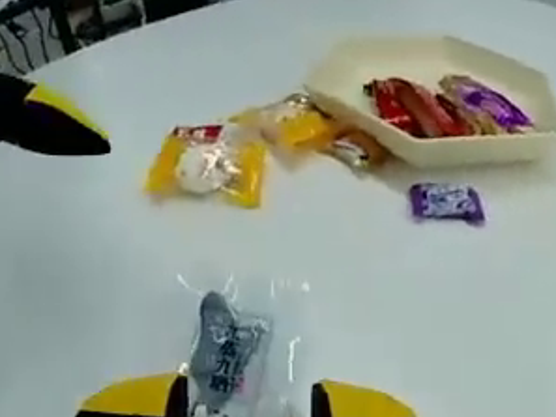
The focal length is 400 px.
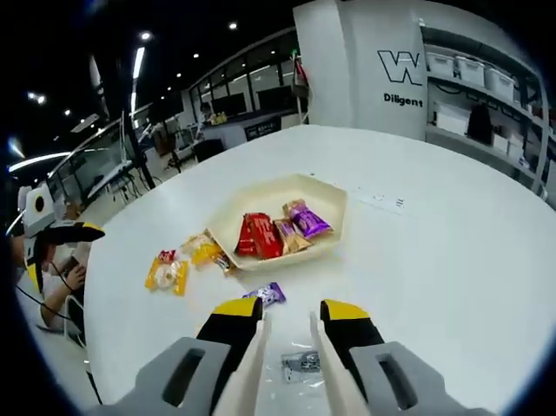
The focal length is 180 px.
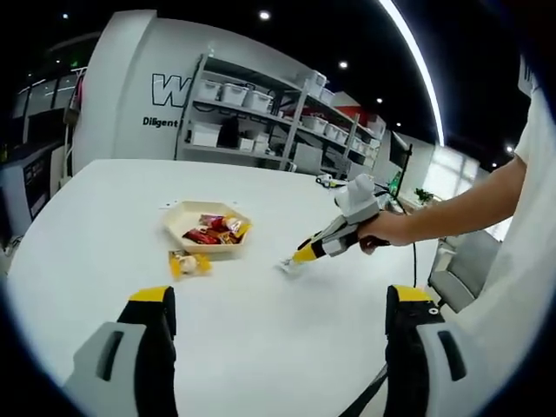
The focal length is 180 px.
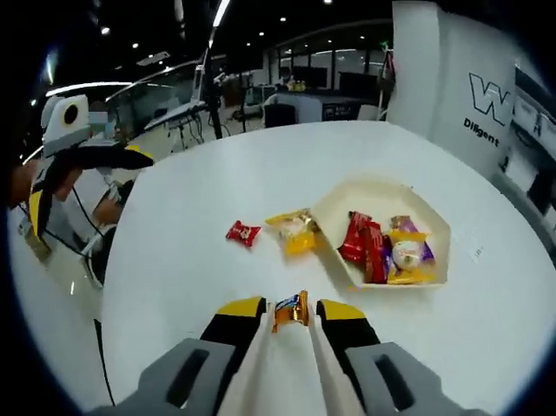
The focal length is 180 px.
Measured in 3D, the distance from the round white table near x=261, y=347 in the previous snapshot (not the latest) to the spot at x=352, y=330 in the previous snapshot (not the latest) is 163 mm.
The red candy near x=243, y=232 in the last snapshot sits 237 mm from the camera.
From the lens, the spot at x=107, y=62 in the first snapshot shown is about 503 mm away.
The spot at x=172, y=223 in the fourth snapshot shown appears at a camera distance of 271 mm.
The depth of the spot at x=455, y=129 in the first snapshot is 240 mm.
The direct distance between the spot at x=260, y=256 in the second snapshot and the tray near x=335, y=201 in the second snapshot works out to 149 mm.
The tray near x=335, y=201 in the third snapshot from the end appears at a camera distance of 288 mm.
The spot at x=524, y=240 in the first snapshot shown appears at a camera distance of 193 mm.
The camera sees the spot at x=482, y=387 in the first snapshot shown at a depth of 136 mm.
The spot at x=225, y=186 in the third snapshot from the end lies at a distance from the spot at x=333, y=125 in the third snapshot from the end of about 2297 mm.
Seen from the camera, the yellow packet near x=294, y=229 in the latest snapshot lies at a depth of 229 mm.
